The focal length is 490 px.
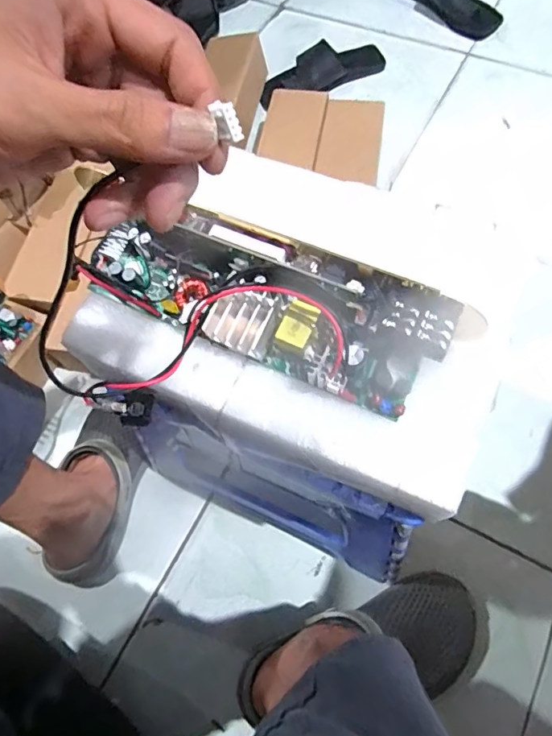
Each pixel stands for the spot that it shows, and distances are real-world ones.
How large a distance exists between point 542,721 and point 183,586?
1.287ft

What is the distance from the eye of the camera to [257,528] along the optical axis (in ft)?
1.96

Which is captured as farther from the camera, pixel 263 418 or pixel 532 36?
pixel 532 36

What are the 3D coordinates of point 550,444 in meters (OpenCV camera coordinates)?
(0.341, 0.095, 0.607)

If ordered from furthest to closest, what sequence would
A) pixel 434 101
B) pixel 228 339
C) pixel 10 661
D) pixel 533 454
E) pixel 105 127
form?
pixel 434 101
pixel 533 454
pixel 10 661
pixel 228 339
pixel 105 127

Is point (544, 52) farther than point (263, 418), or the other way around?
point (544, 52)

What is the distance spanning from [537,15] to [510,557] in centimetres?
99.2

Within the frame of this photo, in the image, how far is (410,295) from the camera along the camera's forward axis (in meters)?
0.28

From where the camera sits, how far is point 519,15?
92.0 cm

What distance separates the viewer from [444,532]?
1.908 feet

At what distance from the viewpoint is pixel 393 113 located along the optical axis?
2.780 ft

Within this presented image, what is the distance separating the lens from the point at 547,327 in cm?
66.2

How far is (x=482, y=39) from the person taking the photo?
2.958 feet

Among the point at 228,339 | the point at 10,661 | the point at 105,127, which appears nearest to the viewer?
the point at 105,127

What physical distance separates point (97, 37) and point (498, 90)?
891mm

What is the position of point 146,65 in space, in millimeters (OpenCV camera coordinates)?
(-43, -101, 161)

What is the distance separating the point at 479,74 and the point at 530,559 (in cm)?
80.2

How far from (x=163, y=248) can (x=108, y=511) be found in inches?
13.25

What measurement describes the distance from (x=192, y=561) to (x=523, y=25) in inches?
43.37

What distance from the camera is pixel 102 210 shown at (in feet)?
0.59

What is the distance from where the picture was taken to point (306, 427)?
0.31 m

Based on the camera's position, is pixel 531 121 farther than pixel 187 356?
Yes

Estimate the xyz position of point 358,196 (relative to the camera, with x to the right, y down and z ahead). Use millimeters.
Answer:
(65, -136, 384)
